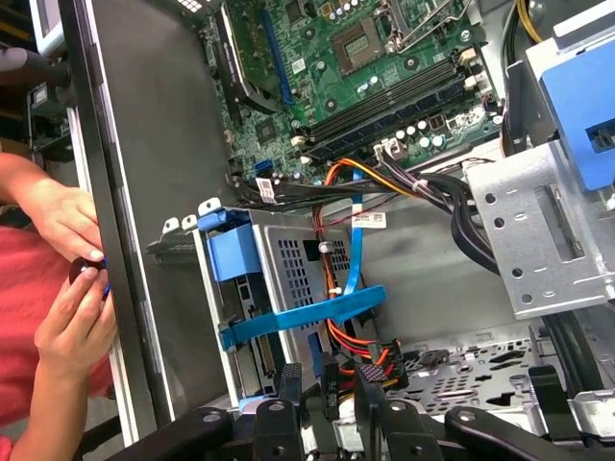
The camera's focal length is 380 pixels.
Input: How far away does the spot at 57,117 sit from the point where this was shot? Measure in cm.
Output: From where the picture was taken, the spot at 57,117 is about 204.2 cm away.
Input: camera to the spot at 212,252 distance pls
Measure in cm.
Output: From where the picture was taken, the spot at 212,252 is about 22.4 cm away.
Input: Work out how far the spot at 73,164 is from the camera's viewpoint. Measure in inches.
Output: In this image, the depth of the spot at 73,164 is roughly 79.7 in.
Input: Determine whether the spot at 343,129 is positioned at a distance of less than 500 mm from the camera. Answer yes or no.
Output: yes
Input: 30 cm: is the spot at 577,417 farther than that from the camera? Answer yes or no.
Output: no
